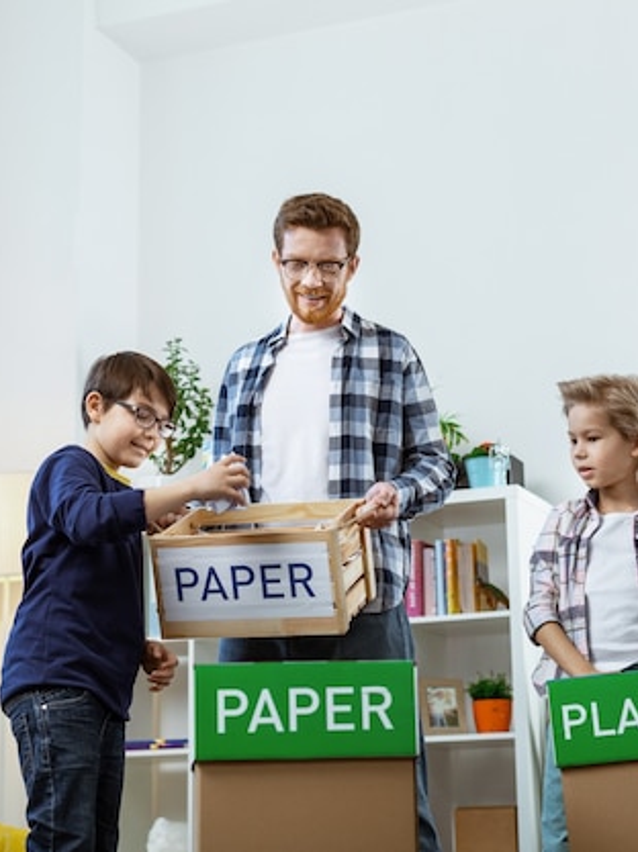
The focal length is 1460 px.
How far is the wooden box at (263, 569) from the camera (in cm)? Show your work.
Edges: (153, 577), (374, 566)
Physical size ≈ 29.4 cm
Size in pixels = √((374 - 153)² + (577 - 566)²) = 221 px
Depth = focal length · physical size / size in pixels = 1460 · 29.4 / 221 = 194.2 cm
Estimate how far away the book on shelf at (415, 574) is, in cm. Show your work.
Edges: (415, 540), (415, 617)
Physical size ≈ 19.6 cm
Size in pixels = 617 - 540 = 77 px
Depth = focal length · physical size / size in pixels = 1460 · 19.6 / 77 = 371.6 cm
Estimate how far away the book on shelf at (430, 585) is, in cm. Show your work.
Edges: (429, 544), (431, 617)
Physical size ≈ 18.5 cm
Size in pixels = √((431 - 429)² + (617 - 544)²) = 73 px
Depth = focal length · physical size / size in pixels = 1460 · 18.5 / 73 = 370.0 cm
